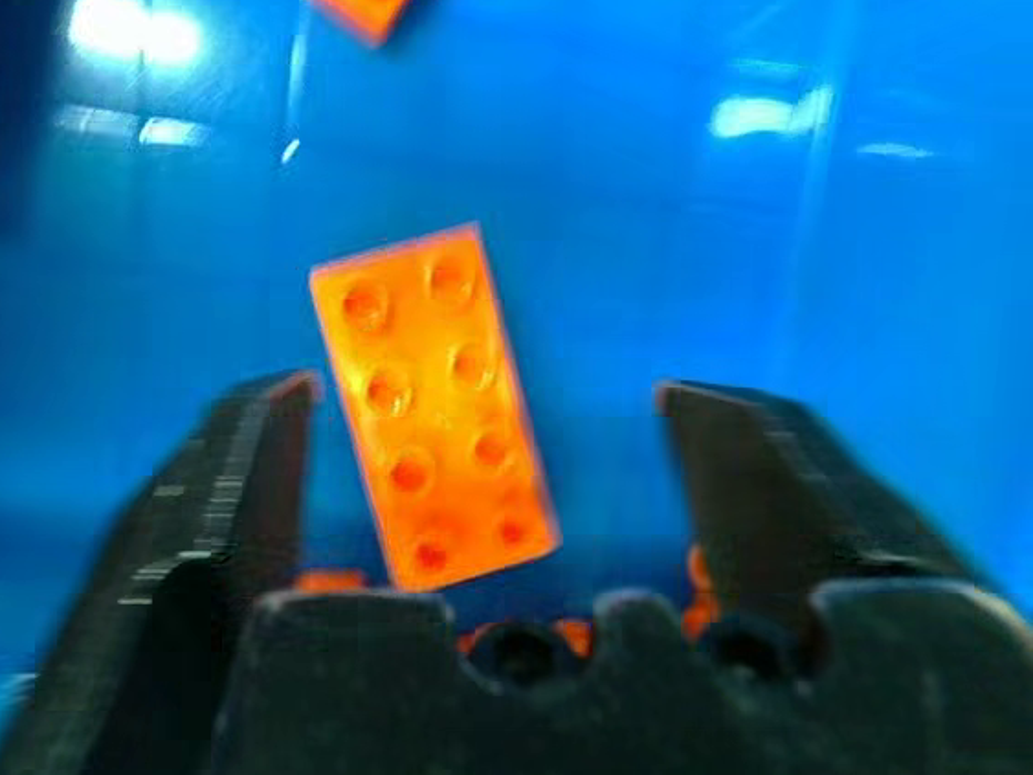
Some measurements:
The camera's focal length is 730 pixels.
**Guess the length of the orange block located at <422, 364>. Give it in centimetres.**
6.0 centimetres

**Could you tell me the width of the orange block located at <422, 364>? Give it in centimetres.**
3.1 centimetres

